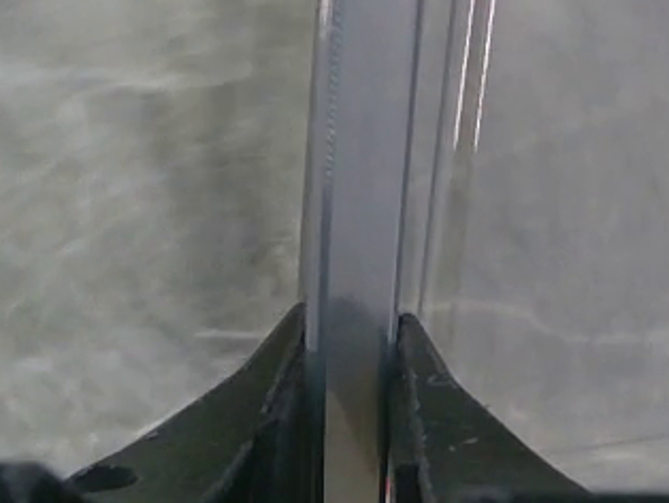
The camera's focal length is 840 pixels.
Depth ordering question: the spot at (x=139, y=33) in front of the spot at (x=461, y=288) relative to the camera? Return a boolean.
true
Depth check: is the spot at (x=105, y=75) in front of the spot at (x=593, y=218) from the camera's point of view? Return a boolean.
true
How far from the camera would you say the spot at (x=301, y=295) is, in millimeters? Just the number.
223
